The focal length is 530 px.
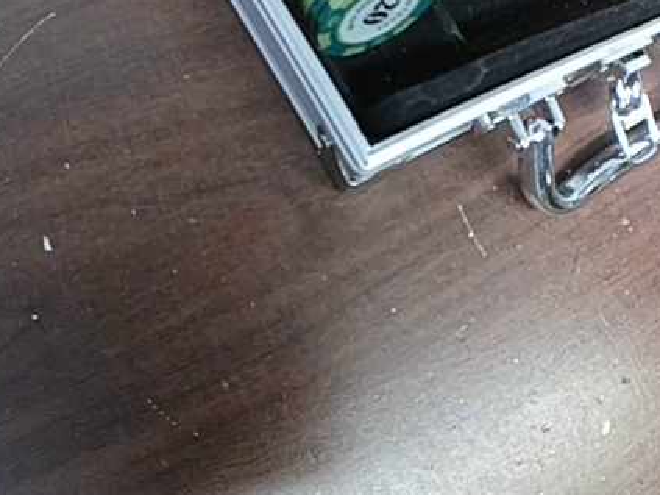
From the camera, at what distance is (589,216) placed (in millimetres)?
170

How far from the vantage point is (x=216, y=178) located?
0.15 meters

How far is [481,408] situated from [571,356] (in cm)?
3.8

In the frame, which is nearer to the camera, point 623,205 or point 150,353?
point 150,353

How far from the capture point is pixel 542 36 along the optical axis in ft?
0.42

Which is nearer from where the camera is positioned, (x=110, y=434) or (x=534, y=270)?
(x=110, y=434)

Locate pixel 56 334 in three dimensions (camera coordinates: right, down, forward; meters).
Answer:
(-0.081, 0.025, 0.139)

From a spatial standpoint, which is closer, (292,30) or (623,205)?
(292,30)

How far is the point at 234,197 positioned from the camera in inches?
5.99

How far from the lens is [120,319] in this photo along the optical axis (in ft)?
0.47

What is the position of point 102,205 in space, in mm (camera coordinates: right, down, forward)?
(-67, -13, 146)

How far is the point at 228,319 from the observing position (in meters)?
0.15

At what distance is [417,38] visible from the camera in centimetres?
15.4

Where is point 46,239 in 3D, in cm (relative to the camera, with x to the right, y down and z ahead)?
(-8.5, -0.3, 14.2)

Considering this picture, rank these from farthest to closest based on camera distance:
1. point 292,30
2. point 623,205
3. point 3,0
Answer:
point 623,205
point 3,0
point 292,30

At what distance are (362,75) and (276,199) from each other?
46 millimetres

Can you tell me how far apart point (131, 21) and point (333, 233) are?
0.10 metres

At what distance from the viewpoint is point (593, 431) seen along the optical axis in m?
0.16

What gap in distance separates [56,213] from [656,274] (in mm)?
209

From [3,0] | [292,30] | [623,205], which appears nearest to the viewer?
[292,30]

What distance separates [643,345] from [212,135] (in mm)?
168

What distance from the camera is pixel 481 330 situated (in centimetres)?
15.9

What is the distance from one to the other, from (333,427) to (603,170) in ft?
0.40
